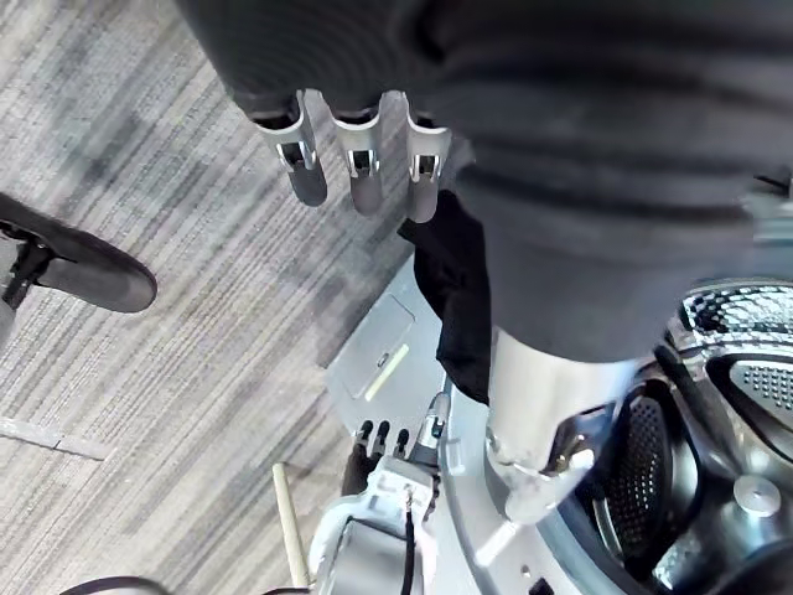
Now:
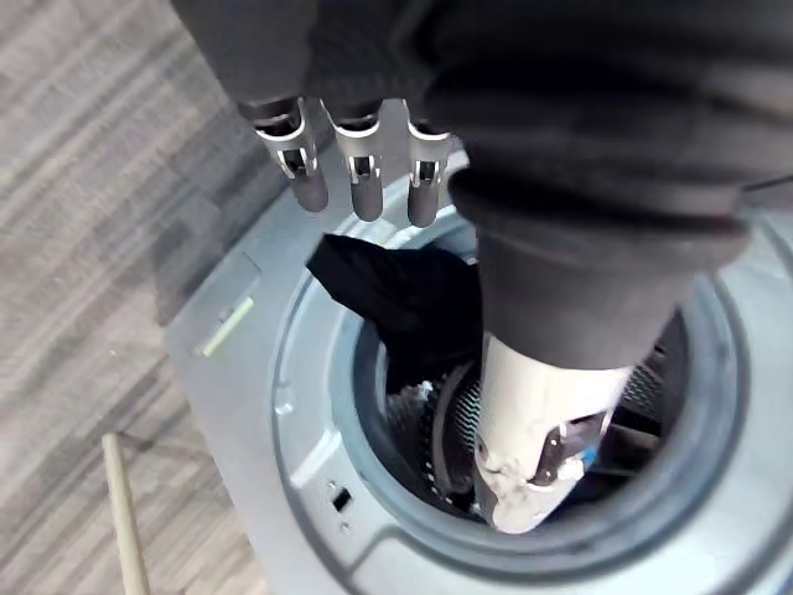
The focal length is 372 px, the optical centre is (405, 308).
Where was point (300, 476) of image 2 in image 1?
[485, 554]
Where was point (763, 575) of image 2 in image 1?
out of view
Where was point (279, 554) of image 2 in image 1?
out of view
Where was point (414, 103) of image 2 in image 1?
on the gripper
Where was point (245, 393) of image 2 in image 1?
hidden
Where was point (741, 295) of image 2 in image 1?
out of view
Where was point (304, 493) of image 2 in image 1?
[496, 577]
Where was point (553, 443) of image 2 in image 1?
on the gripper
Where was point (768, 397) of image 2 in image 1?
out of view
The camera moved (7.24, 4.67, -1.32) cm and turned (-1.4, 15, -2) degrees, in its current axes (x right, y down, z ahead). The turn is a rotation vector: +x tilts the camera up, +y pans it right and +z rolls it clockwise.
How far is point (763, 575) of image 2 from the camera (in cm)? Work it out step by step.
In image 1: out of view, so can't triangulate
Depth ≈ 17.7 cm
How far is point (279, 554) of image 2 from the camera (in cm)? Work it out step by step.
In image 1: out of view, so can't triangulate
Depth ≈ 30.5 cm
